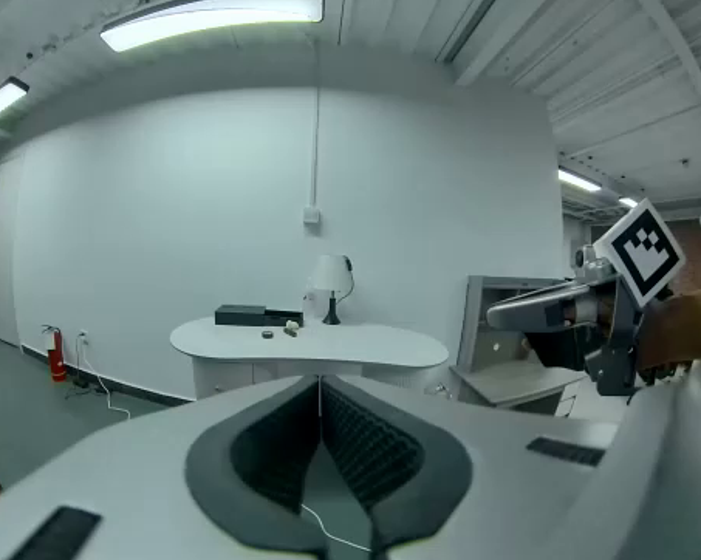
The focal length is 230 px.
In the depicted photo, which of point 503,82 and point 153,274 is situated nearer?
point 153,274

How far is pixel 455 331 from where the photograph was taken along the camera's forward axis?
144.8 cm

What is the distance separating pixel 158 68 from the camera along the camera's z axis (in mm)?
923

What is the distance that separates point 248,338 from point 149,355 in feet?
3.17

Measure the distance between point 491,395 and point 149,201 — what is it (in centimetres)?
220.5

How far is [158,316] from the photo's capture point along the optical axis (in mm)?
1155

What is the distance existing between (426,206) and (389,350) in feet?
2.86

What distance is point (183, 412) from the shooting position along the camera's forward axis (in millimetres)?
65

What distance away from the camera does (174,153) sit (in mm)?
1051

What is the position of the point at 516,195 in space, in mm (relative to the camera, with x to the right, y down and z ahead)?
(1157, -556, 1414)

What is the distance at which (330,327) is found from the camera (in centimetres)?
114.1

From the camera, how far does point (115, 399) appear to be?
105.4cm

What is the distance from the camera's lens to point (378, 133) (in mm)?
1231

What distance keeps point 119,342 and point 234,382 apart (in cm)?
116.8

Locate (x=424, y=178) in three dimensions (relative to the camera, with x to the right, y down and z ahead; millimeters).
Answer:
(453, -594, 1305)

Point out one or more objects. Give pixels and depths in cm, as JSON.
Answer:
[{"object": "box", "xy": [243, 316], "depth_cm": 101.1}]

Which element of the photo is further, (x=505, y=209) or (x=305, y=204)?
(x=505, y=209)

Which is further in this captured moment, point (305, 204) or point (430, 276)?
point (430, 276)
